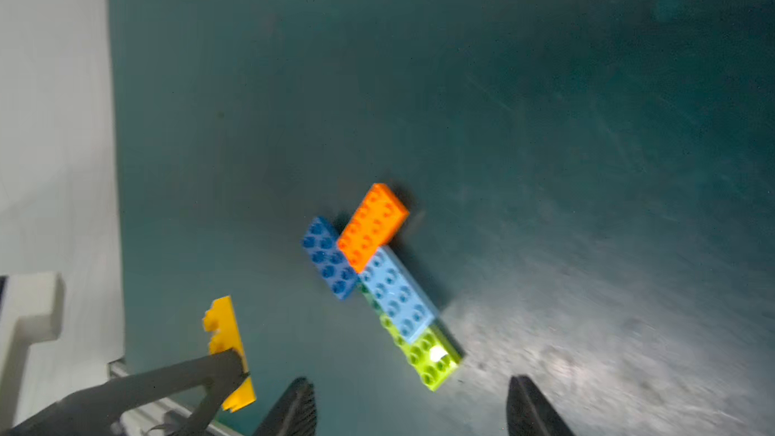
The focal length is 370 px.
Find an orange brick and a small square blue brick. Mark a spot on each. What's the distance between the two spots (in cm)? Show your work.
Orange brick: pixel (379, 217), depth ≈ 29.3 cm
Small square blue brick: pixel (320, 240), depth ≈ 32.5 cm
Gap in the image plane ≈ 5.7 cm
Depth gap = 32.5 - 29.3 = 3.2 cm
Total distance = √(gap in the image plane² + depth gap²) = √(5.7² + 3.2²) = 6.5 cm
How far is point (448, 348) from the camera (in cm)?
27.4
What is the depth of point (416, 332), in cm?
27.3
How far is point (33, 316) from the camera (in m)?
0.18
